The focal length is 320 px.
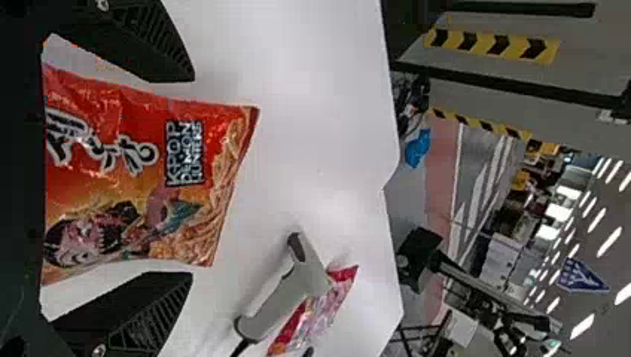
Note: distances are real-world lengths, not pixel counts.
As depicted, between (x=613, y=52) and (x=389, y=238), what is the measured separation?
6.030 ft

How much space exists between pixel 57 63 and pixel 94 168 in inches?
3.07

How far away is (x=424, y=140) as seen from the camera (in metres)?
2.757

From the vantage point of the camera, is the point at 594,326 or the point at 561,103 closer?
the point at 561,103

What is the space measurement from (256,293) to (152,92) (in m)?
0.332

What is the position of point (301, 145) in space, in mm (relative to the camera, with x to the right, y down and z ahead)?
(-19, -44, 441)

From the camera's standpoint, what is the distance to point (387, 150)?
658 millimetres

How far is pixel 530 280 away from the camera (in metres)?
8.573

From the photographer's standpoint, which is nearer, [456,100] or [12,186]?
[12,186]

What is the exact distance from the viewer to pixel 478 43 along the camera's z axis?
2.035 meters

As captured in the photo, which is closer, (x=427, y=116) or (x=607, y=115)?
(x=607, y=115)

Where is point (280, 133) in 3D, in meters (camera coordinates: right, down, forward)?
(-0.044, -0.055, 0.403)

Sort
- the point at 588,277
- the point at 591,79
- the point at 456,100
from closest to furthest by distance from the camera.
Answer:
the point at 591,79
the point at 456,100
the point at 588,277

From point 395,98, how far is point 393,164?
5.353 feet

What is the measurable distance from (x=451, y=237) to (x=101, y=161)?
6103 millimetres

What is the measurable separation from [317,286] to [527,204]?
1104.8 cm

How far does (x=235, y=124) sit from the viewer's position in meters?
0.285

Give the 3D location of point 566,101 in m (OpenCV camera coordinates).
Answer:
(0.949, -0.285, 1.211)

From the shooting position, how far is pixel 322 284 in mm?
471

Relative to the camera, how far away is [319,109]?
444 millimetres

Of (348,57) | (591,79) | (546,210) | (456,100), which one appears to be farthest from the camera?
(546,210)

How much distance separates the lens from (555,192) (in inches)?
361.58

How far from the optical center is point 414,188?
3217 mm
